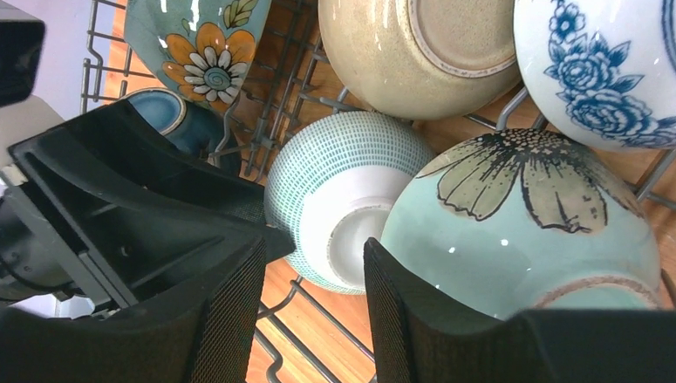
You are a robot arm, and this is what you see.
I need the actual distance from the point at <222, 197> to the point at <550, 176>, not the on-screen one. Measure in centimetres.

Looks like 16.5 cm.

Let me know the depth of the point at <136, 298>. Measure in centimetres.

17.5 cm, roughly.

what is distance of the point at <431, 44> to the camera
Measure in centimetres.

That's 14.9 cm.

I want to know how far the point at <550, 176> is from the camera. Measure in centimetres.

The depth is 14.0 cm.

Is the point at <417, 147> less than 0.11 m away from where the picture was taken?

No

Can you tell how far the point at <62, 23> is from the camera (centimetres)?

Estimated at 50.2 cm.

